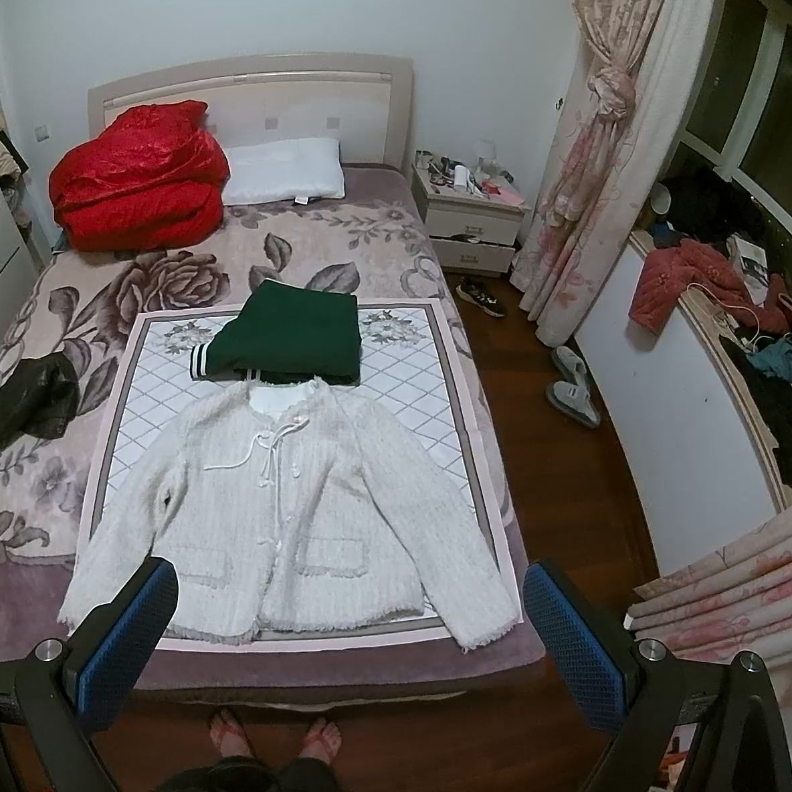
The breadth of the dark green garment at (288, 333) is about 0.319 meters.
Comparing the white fuzzy jacket at (318, 518) and the red garment at (140, 185), the more distant object is the red garment.
